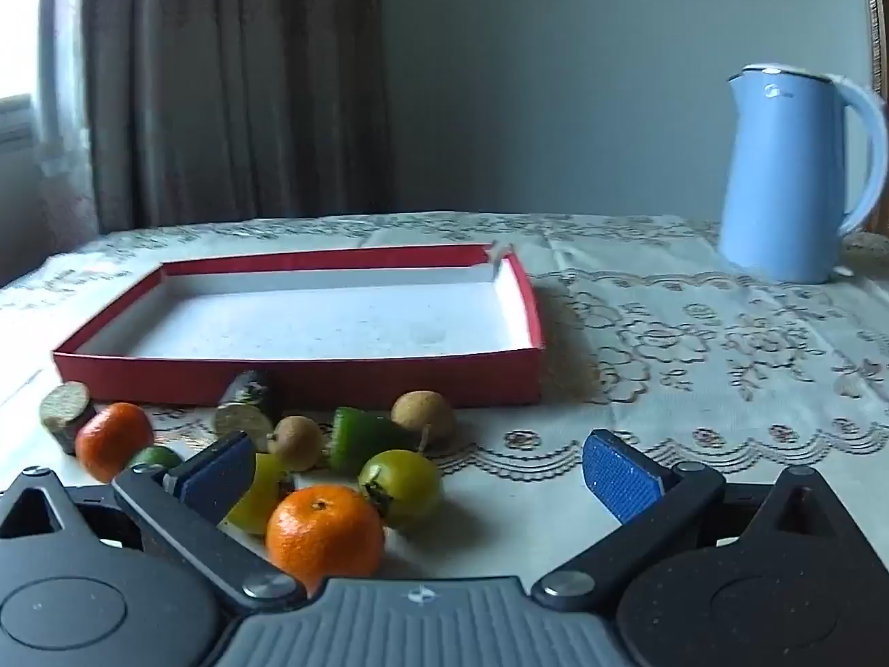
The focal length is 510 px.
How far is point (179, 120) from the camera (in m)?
0.818
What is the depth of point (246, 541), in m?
0.189
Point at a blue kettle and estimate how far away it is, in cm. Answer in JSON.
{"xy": [785, 221], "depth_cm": 42.7}
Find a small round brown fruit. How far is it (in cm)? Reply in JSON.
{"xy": [297, 439], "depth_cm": 22.7}
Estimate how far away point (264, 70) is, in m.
0.948
